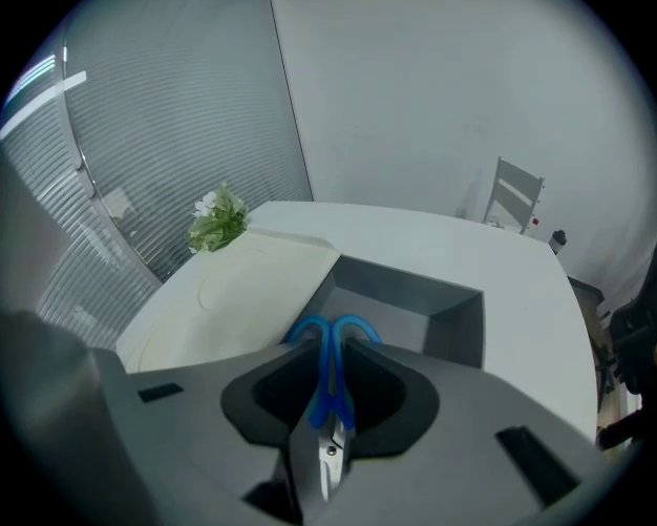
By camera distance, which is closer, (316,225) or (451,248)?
(451,248)

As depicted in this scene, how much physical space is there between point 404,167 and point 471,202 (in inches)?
20.59

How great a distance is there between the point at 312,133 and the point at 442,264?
1.150 m

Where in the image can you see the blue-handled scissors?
(330, 386)

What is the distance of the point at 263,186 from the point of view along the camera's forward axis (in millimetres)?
819

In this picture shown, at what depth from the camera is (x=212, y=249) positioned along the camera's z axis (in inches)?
12.49

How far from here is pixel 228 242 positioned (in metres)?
0.327

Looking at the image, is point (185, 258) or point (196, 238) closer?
point (196, 238)

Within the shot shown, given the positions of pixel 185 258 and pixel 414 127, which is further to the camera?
pixel 414 127

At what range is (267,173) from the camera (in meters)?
0.806

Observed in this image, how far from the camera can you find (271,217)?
1.306ft

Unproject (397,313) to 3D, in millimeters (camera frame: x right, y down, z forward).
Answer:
(72, 52, 154)

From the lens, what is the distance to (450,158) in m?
0.711

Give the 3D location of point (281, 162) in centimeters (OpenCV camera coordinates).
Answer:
(-29.2, -63.0, 87.5)

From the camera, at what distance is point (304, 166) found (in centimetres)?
109.2

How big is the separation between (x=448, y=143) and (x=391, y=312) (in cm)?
110.9

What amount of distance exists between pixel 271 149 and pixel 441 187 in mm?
1080

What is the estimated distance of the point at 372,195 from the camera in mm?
1097

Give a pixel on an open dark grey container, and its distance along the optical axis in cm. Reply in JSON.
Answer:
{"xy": [459, 315], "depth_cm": 11.4}

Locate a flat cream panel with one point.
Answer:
[245,290]
